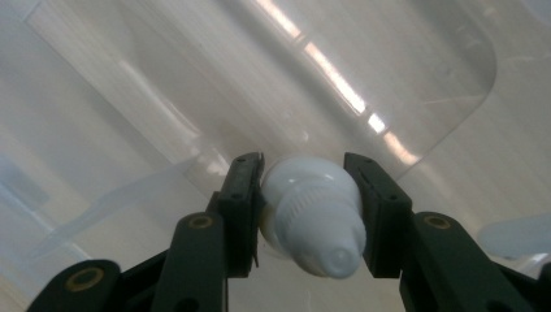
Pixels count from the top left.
Q: depth from camera for the white bottle seen at (312, 225)
A: Close to 6.8 cm.
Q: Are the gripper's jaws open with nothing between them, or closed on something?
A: Closed on something
Q: How far off is the point at (420, 204) from whoever took this picture?
A: Somewhere near 17.2 cm.
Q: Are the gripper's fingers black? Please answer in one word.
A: Yes
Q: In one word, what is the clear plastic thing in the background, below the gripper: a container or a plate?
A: Container
Q: Please report the distance between the lens and the point at (151, 220).
A: Approximately 17.7 cm.
Q: Which one's further back, the point at (394, 242) or the point at (66, 241)?
A: the point at (66, 241)
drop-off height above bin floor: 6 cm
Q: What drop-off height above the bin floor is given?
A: The drop-off height given is 6 cm.
